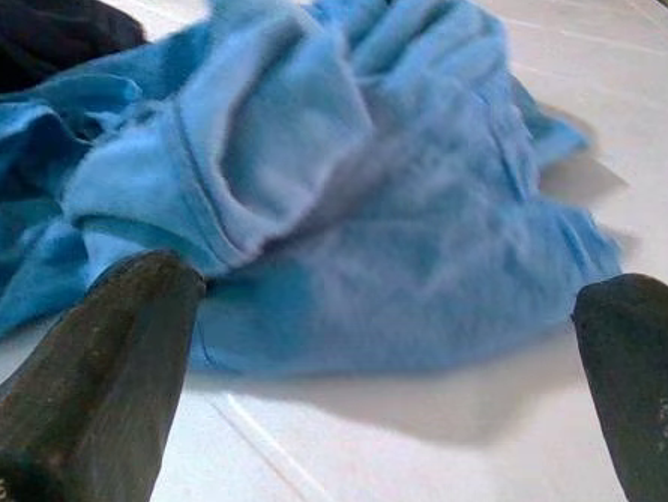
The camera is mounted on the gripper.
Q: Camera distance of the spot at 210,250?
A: Roughly 15.7 cm.
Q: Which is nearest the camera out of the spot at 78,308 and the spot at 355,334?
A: The spot at 78,308.
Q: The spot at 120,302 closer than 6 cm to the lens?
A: No.
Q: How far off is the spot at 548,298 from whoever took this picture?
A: Roughly 19.8 cm.
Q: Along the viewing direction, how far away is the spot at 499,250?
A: Roughly 19.9 cm.
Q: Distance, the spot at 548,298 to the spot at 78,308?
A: Roughly 15.7 cm.
